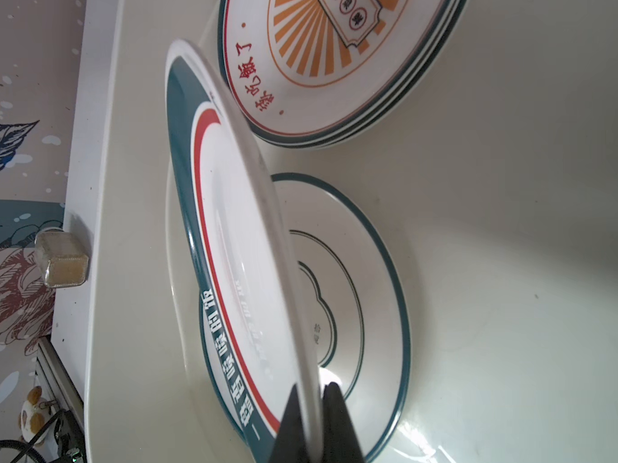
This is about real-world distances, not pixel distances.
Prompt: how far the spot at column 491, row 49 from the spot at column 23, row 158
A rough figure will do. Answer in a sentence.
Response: It's about 74 centimeters.

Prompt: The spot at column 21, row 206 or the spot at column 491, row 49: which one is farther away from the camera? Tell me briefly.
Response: The spot at column 21, row 206.

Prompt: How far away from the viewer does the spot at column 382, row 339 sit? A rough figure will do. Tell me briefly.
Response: Approximately 17 centimeters.

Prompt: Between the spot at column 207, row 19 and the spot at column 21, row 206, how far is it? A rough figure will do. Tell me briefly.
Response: About 59 centimeters.

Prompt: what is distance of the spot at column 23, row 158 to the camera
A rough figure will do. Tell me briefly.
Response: 56 centimeters, roughly.

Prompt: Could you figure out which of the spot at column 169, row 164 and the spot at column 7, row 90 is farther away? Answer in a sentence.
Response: The spot at column 7, row 90 is the more distant one.

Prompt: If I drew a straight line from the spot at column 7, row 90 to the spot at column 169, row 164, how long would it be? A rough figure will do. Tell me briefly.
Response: Close to 53 centimeters.

